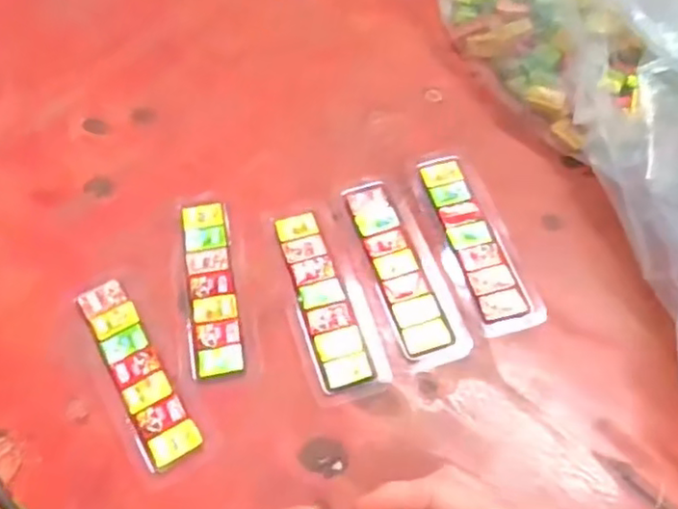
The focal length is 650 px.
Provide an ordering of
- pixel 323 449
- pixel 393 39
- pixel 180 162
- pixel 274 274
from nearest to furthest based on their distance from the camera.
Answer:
pixel 323 449
pixel 274 274
pixel 180 162
pixel 393 39

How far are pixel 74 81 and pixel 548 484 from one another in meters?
0.44

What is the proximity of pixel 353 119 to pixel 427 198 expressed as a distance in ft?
0.31

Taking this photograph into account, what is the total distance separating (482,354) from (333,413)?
0.312 ft

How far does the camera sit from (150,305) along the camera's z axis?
0.40m

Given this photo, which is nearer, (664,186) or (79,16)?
(664,186)

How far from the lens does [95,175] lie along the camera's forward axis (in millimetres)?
459

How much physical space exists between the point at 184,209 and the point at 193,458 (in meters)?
0.16

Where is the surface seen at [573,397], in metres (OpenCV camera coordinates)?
(0.134, 0.082, 0.370)

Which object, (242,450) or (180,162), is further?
(180,162)

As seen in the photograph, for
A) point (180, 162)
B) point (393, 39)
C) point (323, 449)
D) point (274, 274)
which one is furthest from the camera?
point (393, 39)

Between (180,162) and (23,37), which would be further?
(23,37)

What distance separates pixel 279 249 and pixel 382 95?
16.1 cm

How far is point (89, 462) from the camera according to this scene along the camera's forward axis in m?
0.35

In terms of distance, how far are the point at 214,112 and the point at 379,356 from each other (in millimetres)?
233

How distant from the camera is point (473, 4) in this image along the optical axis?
0.51 metres

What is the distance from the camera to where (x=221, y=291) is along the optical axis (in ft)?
1.31

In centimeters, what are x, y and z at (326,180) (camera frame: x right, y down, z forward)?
(-0.8, -5.1, 44.9)

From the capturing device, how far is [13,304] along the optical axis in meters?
0.41

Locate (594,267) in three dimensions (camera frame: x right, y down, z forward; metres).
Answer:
(0.162, 0.008, 0.409)

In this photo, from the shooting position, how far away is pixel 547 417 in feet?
1.20

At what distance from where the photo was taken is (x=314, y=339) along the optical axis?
0.38m

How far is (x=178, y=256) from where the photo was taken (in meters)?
0.42
